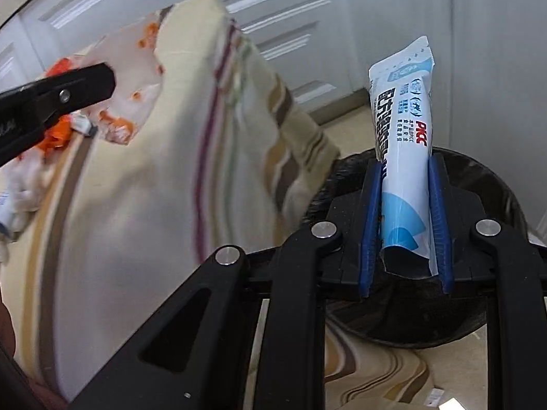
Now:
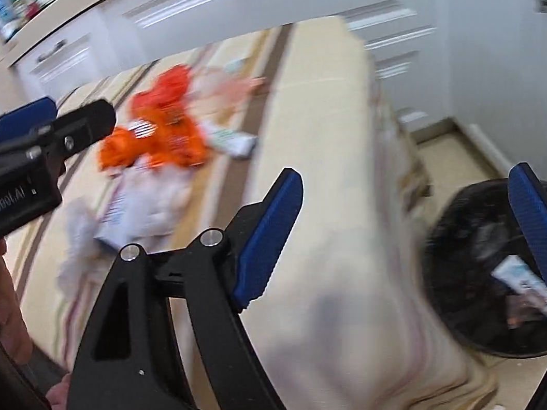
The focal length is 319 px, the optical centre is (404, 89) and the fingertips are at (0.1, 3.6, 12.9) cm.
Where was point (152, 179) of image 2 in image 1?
[23, 160]
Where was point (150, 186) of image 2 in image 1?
[21, 166]
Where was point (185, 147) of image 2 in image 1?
[54, 130]
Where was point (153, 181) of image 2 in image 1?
[23, 162]
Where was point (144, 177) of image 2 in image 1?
[19, 159]
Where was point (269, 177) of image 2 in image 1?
[99, 152]
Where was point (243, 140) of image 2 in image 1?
[89, 119]
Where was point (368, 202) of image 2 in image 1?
[165, 170]
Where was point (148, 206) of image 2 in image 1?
[19, 185]
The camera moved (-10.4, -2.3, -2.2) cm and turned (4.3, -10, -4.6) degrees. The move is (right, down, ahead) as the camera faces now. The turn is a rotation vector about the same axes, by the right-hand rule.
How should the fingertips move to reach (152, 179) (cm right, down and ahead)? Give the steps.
Match in image 1: (23, 160)
Lens distortion: too large to triangulate
Depth ≈ 17.1 cm
Right of the camera ≈ -18.4 cm
Down from the camera ≈ 6.5 cm
From the fingertips = (right, down, depth) − fingertips = (-18.4, 6.5, 17.1) − (0.1, 3.6, 12.9) = (-18.5, 2.9, 4.2) cm
Between the fingers? no
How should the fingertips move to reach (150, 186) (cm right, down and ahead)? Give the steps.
Match in image 1: (21, 166)
Lens distortion: too large to triangulate
Depth ≈ 16.2 cm
Right of the camera ≈ -17.8 cm
Down from the camera ≈ 6.7 cm
From the fingertips = (right, down, depth) − fingertips = (-17.8, 6.7, 16.2) − (0.1, 3.6, 12.9) = (-17.9, 3.1, 3.3) cm
Between the fingers? no
